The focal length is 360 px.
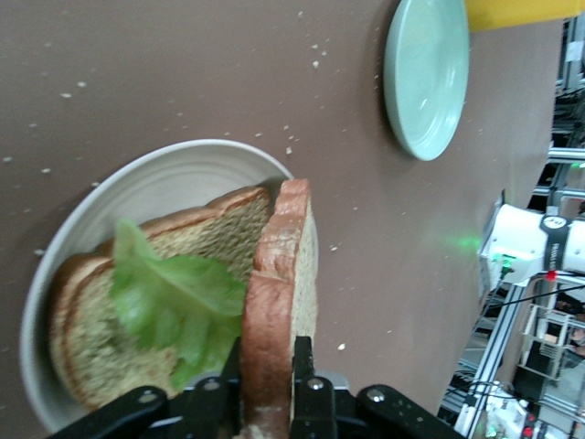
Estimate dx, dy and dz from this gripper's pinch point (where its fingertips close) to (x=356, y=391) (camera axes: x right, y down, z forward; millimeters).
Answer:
(88, 153, 285)

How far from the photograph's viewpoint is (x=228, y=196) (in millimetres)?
227

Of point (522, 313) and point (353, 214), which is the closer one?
point (353, 214)

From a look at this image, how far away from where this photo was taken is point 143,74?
0.616ft

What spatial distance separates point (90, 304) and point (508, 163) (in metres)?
0.94

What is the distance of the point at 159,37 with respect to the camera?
19.1 centimetres

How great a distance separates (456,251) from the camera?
661mm

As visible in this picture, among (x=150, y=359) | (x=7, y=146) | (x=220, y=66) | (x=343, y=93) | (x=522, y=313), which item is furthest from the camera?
(x=522, y=313)

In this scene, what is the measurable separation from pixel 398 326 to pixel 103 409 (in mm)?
466

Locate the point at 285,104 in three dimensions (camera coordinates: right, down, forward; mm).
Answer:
(-8, -90, 268)

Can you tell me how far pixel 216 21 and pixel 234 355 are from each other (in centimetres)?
19.1

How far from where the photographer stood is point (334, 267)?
1.180 feet

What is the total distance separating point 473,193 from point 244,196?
1.888ft

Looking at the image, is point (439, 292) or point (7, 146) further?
point (439, 292)

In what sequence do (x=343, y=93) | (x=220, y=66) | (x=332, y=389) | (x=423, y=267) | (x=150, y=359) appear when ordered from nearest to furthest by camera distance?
(x=332, y=389) < (x=150, y=359) < (x=220, y=66) < (x=343, y=93) < (x=423, y=267)

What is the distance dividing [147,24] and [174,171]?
3.06 inches

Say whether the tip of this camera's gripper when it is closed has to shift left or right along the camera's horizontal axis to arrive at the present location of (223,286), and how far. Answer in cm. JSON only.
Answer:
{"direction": "left", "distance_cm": 2.9}

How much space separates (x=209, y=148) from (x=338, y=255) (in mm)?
198

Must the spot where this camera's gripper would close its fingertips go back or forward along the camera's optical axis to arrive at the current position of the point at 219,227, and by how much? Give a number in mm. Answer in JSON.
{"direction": "forward", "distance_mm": 51}

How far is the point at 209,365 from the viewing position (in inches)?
8.16

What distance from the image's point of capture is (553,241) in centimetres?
73.1

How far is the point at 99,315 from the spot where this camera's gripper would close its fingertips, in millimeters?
87

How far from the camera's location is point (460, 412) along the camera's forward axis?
50.49 inches

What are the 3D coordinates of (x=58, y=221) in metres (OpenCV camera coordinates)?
(-0.116, -0.001, 0.171)

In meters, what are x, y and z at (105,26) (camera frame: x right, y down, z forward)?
(-0.093, -0.096, 0.171)

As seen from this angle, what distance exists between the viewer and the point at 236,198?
22.4 cm

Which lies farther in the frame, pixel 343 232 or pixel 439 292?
pixel 439 292
